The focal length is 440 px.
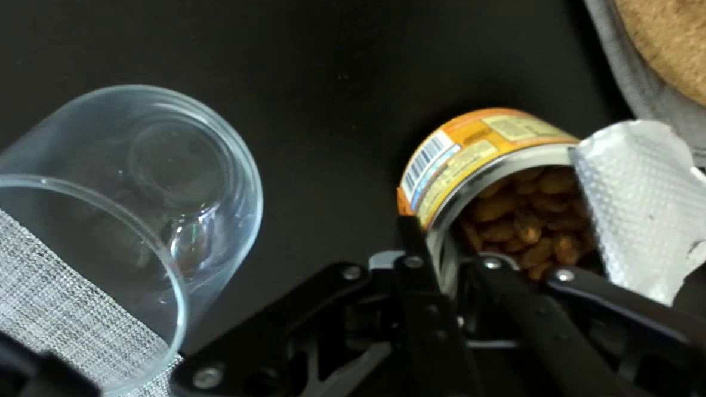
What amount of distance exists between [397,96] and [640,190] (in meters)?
0.104

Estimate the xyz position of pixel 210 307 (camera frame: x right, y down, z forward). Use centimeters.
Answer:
(-7.8, 6.0, 23.9)

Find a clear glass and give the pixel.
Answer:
(212, 124)

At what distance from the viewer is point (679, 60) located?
18.2 centimetres

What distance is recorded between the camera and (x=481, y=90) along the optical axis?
0.671 ft

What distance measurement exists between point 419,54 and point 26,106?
0.588 feet

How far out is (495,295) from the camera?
11.9cm

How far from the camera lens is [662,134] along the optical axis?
0.143 metres

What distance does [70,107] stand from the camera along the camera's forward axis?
0.639 ft

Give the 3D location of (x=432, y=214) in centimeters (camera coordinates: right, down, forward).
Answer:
(2.9, 0.6, 16.1)

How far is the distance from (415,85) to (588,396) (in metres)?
0.155

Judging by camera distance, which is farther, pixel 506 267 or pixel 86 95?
pixel 86 95

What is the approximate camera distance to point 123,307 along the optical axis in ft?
0.791

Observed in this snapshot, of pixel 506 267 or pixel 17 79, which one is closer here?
pixel 506 267

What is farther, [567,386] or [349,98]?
[349,98]

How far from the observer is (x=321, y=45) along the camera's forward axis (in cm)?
19.4

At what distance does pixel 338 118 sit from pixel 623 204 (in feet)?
0.396

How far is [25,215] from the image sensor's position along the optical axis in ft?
0.714
